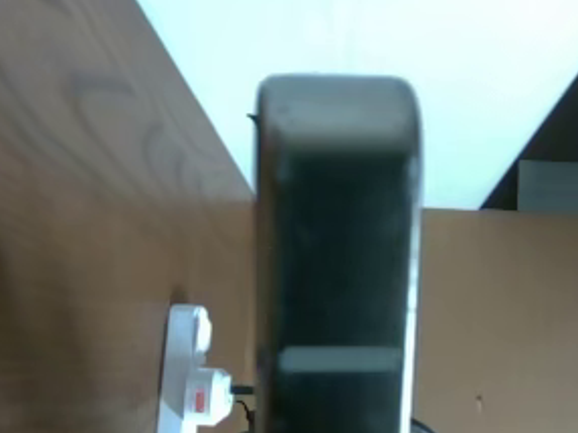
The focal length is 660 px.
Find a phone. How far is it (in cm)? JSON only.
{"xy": [336, 276], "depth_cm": 5.9}
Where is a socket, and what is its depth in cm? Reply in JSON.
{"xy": [184, 407], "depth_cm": 58.1}
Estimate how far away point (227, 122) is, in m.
0.736
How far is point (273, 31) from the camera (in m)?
0.526
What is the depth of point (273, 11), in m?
0.497
